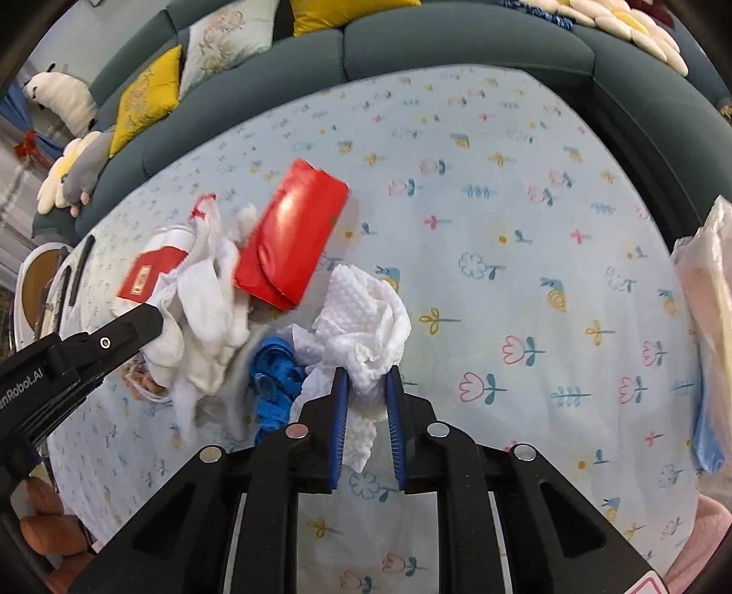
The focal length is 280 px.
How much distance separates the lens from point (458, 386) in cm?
13.5

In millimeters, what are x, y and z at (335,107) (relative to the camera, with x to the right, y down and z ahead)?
(-35, -219, 253)

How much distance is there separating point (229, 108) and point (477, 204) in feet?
2.428

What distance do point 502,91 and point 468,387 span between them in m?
0.291

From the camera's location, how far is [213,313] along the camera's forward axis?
13.8 cm

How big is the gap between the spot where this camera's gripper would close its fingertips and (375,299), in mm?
41

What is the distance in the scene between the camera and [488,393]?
13.0cm

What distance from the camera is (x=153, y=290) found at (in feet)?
0.545

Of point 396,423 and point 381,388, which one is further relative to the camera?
point 381,388

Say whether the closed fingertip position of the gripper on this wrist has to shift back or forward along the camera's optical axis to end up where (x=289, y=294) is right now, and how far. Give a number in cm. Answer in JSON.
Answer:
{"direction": "forward", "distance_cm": 3.6}

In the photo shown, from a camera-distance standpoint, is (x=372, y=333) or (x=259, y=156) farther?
(x=259, y=156)

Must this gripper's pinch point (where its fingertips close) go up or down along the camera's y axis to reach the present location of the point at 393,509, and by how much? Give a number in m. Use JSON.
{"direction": "down", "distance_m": 0.068}

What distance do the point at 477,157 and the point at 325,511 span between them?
256mm

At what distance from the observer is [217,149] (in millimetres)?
295

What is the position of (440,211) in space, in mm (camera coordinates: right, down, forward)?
(47, -62, 172)

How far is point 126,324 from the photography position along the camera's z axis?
0.095 metres

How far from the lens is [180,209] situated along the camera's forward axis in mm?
267

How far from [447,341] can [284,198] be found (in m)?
0.123

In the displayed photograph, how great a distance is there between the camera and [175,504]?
0.047 meters

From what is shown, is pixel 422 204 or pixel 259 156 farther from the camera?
pixel 259 156

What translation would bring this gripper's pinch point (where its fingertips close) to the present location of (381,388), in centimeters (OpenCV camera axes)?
(0.5, -0.3, -1.3)

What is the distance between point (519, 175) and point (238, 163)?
0.276 m

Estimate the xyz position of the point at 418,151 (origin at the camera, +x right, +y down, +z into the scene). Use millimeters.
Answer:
(40, -123, 197)

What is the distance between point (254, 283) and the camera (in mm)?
153

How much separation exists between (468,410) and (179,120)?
1.011 meters

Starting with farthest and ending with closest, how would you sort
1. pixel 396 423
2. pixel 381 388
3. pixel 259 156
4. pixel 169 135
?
1. pixel 169 135
2. pixel 259 156
3. pixel 381 388
4. pixel 396 423

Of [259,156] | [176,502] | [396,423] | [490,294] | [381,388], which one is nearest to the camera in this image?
[176,502]
